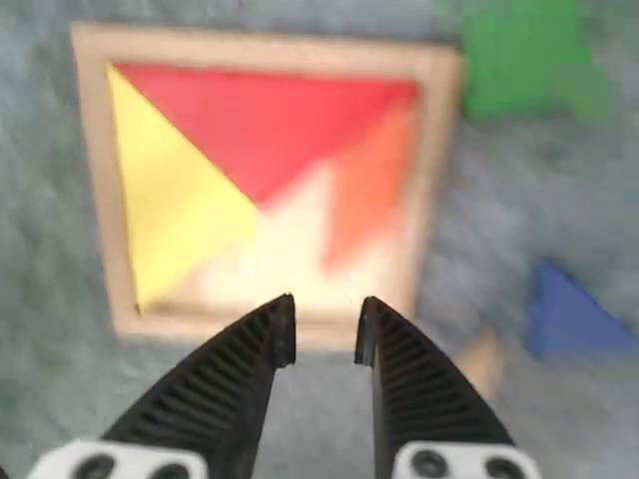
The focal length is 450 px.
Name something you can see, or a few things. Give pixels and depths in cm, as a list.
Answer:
- green square (519, 60): 13.5 cm

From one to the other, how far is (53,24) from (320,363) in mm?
156

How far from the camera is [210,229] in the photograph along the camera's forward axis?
6.43 inches

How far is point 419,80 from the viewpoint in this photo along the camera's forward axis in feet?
0.447

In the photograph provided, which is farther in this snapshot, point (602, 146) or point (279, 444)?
point (279, 444)

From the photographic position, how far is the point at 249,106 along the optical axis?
0.143 m

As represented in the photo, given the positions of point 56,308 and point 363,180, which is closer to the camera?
point 363,180

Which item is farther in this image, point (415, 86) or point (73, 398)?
point (73, 398)

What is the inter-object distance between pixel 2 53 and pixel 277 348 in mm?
128

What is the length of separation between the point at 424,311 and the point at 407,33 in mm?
104

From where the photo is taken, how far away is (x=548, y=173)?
6.07 inches

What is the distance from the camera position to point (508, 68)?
0.136m

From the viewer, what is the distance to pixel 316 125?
14.5 cm

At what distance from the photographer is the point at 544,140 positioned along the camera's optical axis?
149mm

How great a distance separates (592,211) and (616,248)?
0.021 m

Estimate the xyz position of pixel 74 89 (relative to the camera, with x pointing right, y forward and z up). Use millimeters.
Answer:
(-82, 146, 49)

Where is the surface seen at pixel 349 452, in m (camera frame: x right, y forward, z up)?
(0.010, 0.220, -0.103)

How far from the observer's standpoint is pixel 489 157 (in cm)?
15.2
